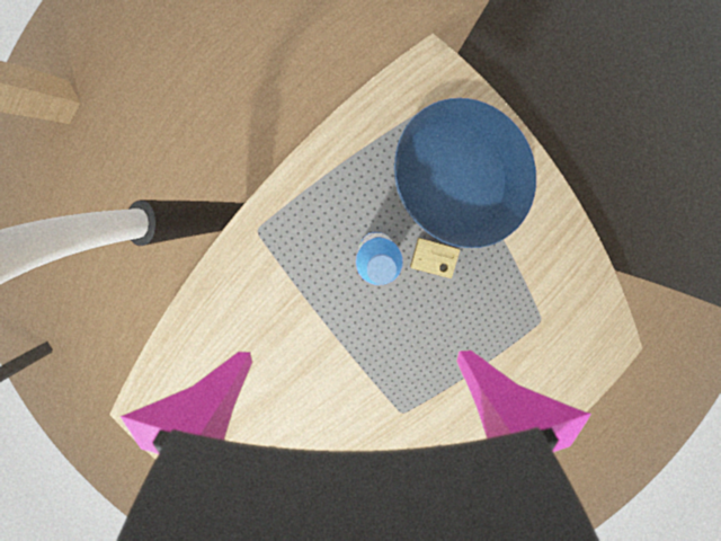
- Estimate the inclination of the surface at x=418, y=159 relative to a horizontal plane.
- Roughly 0 degrees
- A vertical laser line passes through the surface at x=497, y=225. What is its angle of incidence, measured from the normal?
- Roughly 81 degrees
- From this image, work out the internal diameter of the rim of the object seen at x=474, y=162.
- Roughly 8.1 in
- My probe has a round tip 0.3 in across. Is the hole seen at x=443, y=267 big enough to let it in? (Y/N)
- Y
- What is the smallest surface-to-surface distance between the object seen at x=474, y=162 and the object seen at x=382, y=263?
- Roughly 1.6 in
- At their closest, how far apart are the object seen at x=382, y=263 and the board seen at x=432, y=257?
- Roughly 1.2 in
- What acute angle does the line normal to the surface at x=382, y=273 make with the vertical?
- Roughly 0 degrees
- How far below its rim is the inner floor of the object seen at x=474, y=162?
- Roughly 3.3 in
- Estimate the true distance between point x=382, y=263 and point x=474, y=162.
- Roughly 10.5 in
